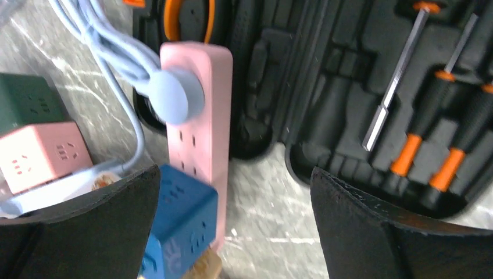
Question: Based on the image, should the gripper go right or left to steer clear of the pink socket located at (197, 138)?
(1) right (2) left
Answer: (1)

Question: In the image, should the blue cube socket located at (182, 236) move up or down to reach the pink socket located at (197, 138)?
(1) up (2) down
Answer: (1)

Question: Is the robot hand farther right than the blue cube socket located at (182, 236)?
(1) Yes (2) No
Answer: (1)

